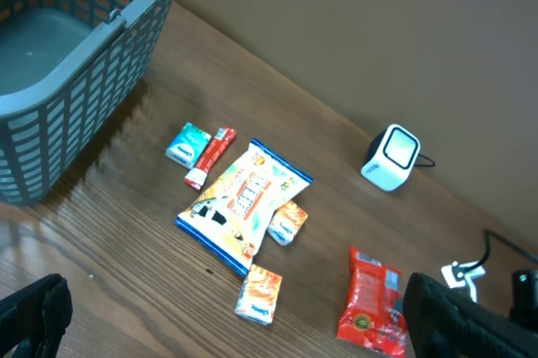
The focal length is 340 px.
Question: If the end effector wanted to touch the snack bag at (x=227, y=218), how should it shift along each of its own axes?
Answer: Left: 16mm, down: 230mm, forward: 380mm.

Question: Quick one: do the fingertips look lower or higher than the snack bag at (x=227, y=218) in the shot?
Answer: Lower.

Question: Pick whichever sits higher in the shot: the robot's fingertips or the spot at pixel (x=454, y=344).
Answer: The robot's fingertips.

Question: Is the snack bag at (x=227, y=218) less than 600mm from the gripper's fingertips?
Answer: Yep.

